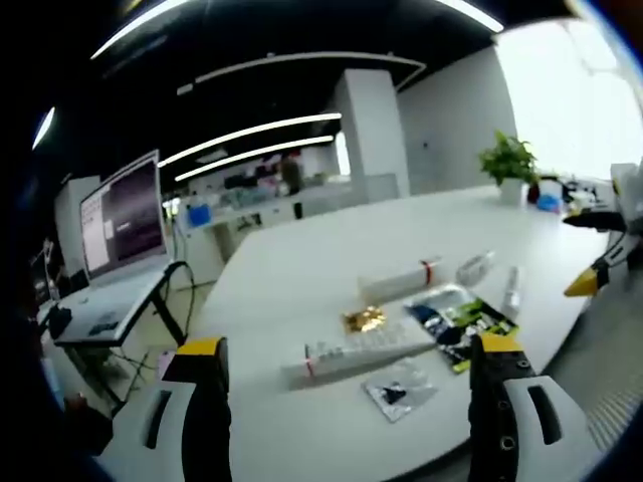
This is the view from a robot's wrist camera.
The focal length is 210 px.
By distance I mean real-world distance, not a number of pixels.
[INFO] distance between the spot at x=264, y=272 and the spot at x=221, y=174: 523.6 centimetres.
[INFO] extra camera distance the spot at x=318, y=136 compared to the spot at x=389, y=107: 223.4 centimetres.
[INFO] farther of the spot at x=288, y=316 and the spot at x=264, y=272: The spot at x=264, y=272.
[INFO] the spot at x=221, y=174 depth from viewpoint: 452.4 centimetres.
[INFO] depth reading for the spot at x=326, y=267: 51.9 centimetres.
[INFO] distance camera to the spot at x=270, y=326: 32.8 centimetres.
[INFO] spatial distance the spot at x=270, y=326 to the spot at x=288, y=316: 3.8 centimetres.
